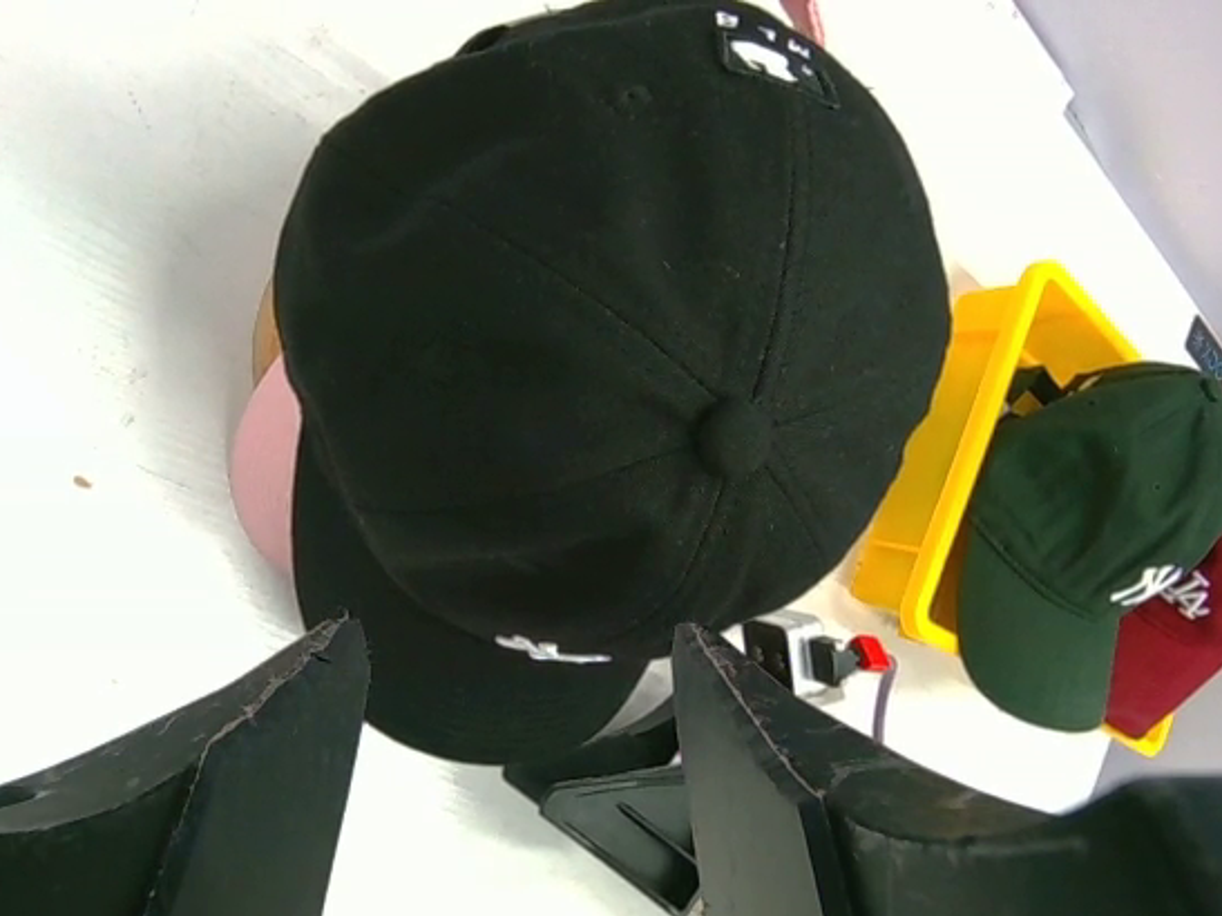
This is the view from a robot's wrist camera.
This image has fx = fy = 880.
(1) For reaching the green cap located at (1109, 490), does the black cap located at (613, 284) go up or down in the picture?
Solution: down
(2) To place the black cap located at (613, 284) at the green cap located at (1109, 490), which direction across the image would it travel, left or right?
Solution: right
(3) Is the green cap located at (1109, 490) narrow enough for a parallel gripper with a 16 centimeters stroke? Write 1 for yes and 0 for no.
Solution: 1
(4) To get the black cap located at (613, 284) over to the green cap located at (1109, 490), would it have to move closer to the camera or farther from the camera?
Solution: farther
